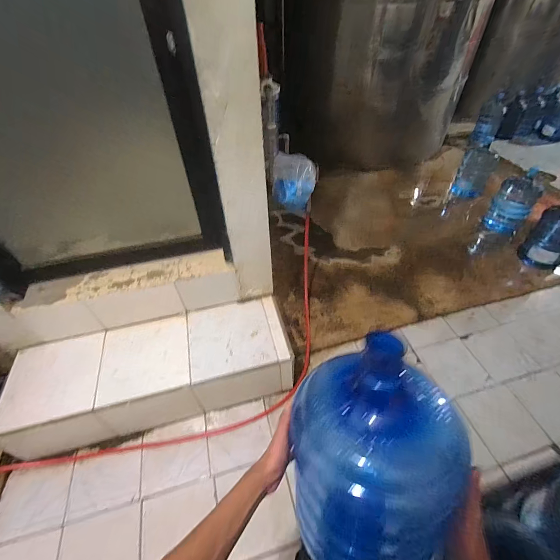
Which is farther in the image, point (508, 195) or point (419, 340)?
point (508, 195)

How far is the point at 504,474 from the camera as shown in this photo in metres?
1.247

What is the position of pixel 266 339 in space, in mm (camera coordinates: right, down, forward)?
(-65, 288, 1423)

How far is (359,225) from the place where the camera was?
2450mm

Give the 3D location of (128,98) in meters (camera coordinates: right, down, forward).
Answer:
(-0.721, -0.863, 1.392)

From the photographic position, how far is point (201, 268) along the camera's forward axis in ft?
4.615

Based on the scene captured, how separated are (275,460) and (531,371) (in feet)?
5.709

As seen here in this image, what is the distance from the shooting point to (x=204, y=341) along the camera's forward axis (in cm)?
140.8

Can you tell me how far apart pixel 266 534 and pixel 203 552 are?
0.990 metres

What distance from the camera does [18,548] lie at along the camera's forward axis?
1.116 meters

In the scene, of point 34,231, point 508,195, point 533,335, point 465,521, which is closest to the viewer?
point 465,521

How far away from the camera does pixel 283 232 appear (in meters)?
2.299

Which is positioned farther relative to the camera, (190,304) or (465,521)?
(190,304)

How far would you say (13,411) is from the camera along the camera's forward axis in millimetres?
1277

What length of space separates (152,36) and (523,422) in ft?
7.242

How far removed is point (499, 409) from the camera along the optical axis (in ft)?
4.914

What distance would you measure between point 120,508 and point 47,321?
2.887 ft

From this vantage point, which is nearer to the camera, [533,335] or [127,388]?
[127,388]

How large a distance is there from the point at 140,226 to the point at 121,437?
43.08 inches

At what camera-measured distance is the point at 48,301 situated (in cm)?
130.0

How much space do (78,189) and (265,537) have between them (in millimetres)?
1736

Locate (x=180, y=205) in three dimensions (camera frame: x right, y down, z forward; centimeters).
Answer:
(-58.8, -43.8, 172.9)

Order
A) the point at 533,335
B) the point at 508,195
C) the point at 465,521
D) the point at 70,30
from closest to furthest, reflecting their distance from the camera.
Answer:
the point at 465,521 < the point at 70,30 < the point at 533,335 < the point at 508,195
